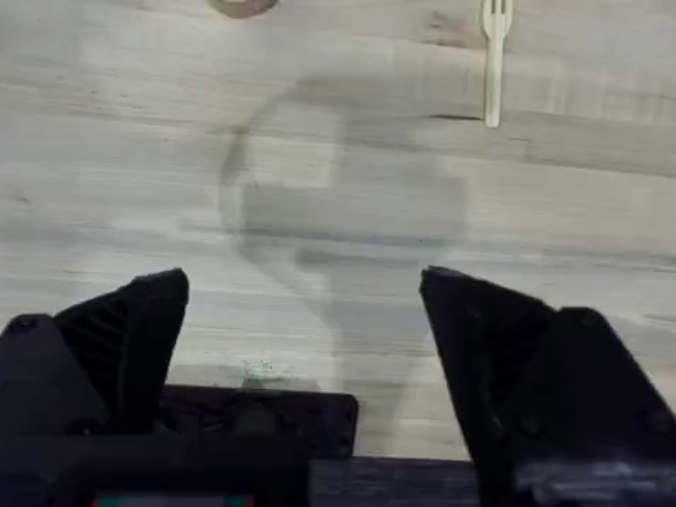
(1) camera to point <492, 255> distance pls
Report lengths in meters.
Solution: 0.501 metres
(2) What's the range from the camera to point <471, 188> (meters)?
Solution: 0.482 metres
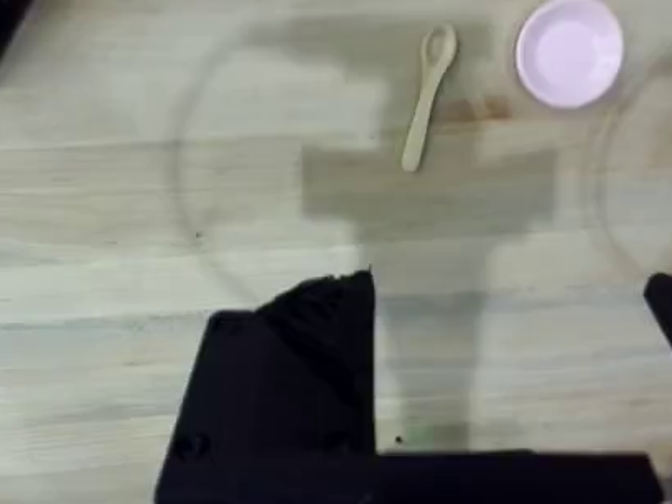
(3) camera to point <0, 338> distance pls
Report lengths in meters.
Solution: 0.506 metres
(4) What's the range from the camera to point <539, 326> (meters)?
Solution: 0.487 metres
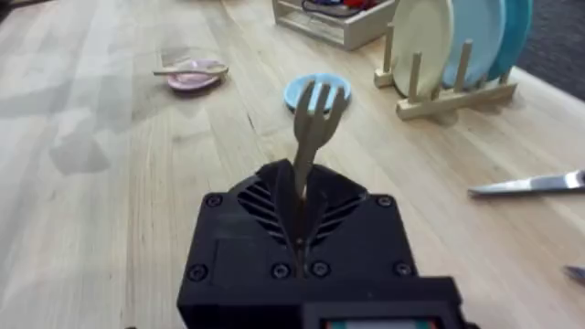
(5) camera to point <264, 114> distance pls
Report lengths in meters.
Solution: 0.404 metres
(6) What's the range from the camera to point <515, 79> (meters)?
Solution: 0.356 metres
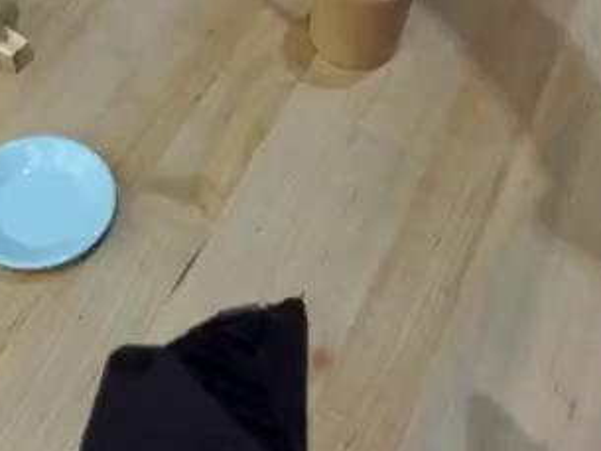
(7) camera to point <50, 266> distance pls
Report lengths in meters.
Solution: 0.356 metres
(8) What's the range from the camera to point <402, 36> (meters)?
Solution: 0.463 metres
